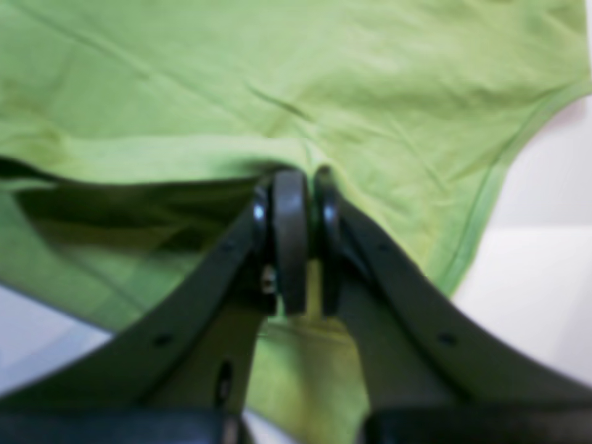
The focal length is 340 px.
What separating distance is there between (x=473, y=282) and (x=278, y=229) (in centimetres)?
13.9

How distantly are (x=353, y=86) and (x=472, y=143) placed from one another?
67 millimetres

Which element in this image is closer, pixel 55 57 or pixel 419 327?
pixel 419 327

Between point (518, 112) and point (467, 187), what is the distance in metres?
0.055

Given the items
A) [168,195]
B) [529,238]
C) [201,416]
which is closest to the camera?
[201,416]

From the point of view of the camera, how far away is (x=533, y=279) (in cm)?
18.7

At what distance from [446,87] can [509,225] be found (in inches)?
3.40

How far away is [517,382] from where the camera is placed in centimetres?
4.7

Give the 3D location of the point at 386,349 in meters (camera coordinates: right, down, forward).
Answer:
(0.019, 0.027, 0.070)

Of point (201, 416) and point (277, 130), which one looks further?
point (277, 130)

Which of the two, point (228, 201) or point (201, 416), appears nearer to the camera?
point (201, 416)

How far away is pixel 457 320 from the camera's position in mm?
60

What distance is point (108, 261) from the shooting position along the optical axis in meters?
0.137

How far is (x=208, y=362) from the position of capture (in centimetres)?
6.3

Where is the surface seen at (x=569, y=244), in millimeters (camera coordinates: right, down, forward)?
(161, 13, 192)

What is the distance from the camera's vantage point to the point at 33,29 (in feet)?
0.446

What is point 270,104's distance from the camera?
0.148 m

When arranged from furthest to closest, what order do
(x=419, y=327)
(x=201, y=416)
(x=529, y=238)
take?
(x=529, y=238)
(x=419, y=327)
(x=201, y=416)

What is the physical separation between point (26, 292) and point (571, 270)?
27.3 centimetres

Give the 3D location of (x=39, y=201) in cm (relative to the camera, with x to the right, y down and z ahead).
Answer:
(-9.5, -0.8, 12.8)

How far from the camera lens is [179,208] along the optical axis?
135 mm

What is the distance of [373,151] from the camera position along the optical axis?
15.4 cm

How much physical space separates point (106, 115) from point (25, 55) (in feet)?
0.120
